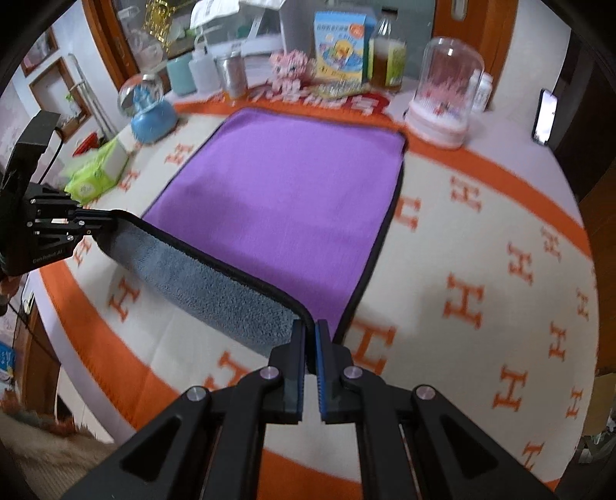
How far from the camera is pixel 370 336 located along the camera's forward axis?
0.188m

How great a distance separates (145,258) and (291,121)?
28.3cm

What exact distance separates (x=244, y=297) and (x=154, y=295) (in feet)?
0.461

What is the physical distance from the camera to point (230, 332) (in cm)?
16.3

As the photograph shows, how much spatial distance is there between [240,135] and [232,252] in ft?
0.676

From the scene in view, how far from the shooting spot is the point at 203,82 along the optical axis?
1.334 ft

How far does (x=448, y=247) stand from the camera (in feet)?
0.714

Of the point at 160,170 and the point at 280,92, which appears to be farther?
the point at 280,92

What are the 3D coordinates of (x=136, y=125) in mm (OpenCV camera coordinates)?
(-332, -269, 302)

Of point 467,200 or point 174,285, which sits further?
point 467,200

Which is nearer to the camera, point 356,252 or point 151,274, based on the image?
point 151,274

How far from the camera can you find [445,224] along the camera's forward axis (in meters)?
0.229

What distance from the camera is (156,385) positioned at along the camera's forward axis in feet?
0.573

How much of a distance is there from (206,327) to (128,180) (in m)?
0.327

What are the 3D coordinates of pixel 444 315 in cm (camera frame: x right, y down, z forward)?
(12.6, 4.8, 18.9)

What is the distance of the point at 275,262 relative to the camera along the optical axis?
0.718 ft

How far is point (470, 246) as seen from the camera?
0.216m

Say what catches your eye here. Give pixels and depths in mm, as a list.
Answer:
- worktop [500, 246]: 213 mm
- orange-and-cream H-patterned counter [481, 239]: 219 mm
